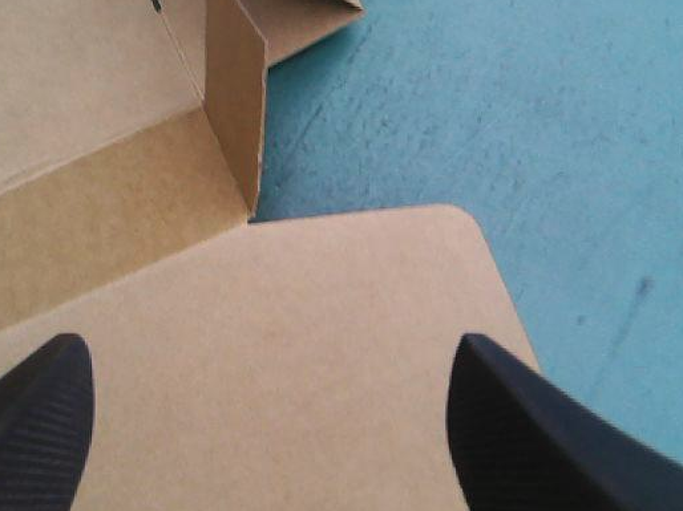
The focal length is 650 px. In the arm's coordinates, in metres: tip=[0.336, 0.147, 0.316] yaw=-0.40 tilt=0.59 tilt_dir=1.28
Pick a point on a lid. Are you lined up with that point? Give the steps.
Lid: at (275, 319)
Spot straight below the gripper: (290, 366)
Gap right in the picture: about -0.008 m
Gap up in the picture: about 0.025 m
Picture right, in the arm's axes = (cos(yaw), sin(yaw)) = (cos(-0.40), sin(-0.40)) = (0.921, -0.389)
Picture up, in the arm's axes = (-sin(yaw), cos(yaw)) = (0.389, 0.921)
Move = gap right * picture right + gap up * picture up = -0.008 * (0.921, -0.389) + 0.025 * (0.389, 0.921) = (0.002, 0.026) m
Goal = tip + move = (0.336, 0.147) + (0.002, 0.026) = (0.338, 0.173) m
Length of the move = sqrt(0.002^2 + 0.026^2) = 0.026 m
Lined up (within 0.02 m)? 0.026 >= 0.02, so no
